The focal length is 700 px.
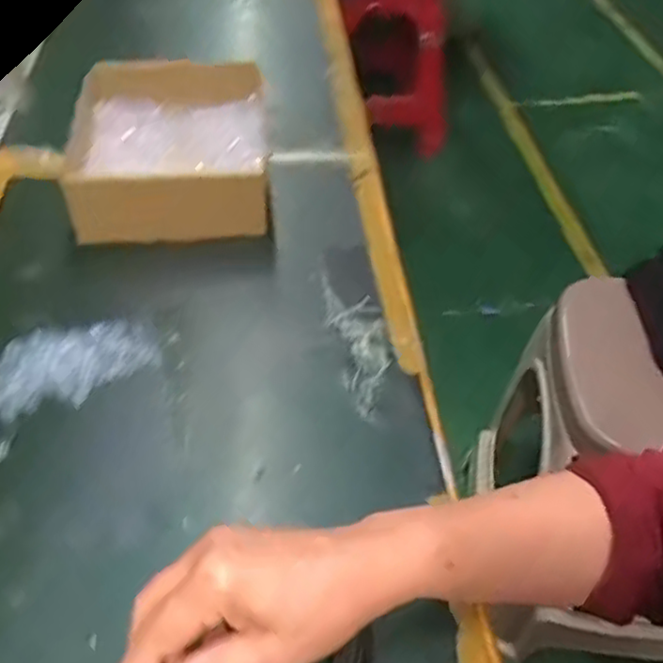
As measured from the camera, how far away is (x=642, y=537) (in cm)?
36.7

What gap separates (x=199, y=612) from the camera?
0.32 metres

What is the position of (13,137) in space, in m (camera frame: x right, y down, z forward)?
(-0.340, -0.208, 0.754)

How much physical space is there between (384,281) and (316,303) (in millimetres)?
78

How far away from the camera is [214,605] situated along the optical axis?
1.050 ft

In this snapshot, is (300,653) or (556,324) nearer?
(300,653)

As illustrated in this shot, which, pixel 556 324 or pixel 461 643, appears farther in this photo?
pixel 556 324

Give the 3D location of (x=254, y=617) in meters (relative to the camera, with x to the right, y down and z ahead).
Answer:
(-0.035, 0.130, 0.321)

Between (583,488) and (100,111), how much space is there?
0.61m

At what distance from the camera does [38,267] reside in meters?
0.62

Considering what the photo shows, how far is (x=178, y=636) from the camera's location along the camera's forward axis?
0.32 meters

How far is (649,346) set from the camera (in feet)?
2.72

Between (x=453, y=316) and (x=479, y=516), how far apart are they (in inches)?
52.59

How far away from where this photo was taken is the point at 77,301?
22.81 inches

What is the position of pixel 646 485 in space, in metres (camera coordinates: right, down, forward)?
(0.169, 0.082, 0.378)

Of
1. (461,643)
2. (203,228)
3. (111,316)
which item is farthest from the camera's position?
(203,228)

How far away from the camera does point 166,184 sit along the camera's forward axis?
61.1 cm

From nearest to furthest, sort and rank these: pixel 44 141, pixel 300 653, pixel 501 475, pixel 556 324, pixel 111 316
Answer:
pixel 300 653 → pixel 111 316 → pixel 44 141 → pixel 556 324 → pixel 501 475

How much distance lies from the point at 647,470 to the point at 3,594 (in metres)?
0.38

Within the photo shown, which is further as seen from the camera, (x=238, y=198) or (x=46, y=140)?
(x=46, y=140)

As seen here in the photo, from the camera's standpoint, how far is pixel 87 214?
62.1cm

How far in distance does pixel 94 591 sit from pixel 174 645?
128mm
